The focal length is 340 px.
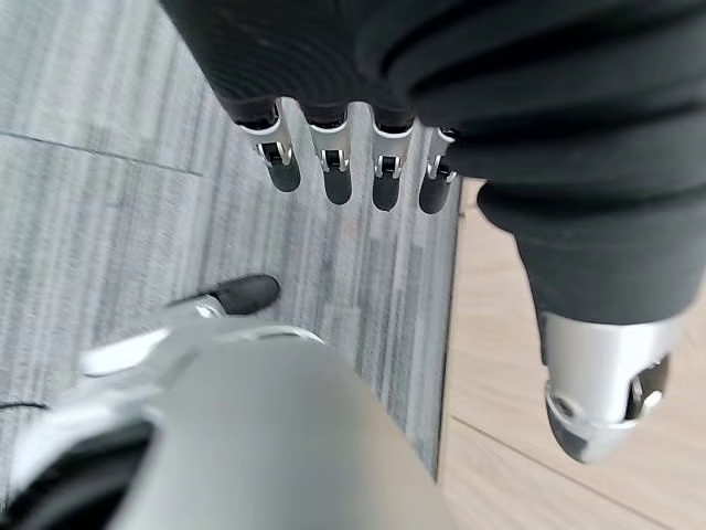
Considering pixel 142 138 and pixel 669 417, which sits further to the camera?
pixel 142 138

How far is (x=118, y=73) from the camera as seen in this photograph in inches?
21.27

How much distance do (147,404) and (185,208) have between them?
0.527 meters

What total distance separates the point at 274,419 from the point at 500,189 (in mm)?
88

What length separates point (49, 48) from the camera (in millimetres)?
512

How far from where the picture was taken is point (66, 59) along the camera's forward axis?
519 millimetres

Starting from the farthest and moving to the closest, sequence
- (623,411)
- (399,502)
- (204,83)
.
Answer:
1. (204,83)
2. (399,502)
3. (623,411)

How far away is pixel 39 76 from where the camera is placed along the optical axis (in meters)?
0.506

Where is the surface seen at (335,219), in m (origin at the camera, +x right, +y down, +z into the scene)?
(-0.047, -0.122, 0.650)

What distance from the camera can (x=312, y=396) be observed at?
0.118 metres

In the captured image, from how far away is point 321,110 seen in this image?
0.417ft

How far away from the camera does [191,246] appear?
0.563 meters

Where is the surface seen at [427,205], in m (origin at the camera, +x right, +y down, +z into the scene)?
(0.034, -0.039, 0.174)

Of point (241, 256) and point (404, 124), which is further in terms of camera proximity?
point (241, 256)

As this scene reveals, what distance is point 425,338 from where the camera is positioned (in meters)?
0.708

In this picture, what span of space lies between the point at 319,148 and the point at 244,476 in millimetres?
130

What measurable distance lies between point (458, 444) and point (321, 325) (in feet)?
1.127

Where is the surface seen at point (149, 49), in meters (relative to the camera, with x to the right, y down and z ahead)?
(-0.338, -0.375, 0.556)

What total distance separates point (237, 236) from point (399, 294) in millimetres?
321

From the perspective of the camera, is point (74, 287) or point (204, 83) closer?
point (74, 287)

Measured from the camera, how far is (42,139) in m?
0.504

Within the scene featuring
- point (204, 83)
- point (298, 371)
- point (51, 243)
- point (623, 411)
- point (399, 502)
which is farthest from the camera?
point (204, 83)

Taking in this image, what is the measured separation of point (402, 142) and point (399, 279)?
1.810 feet
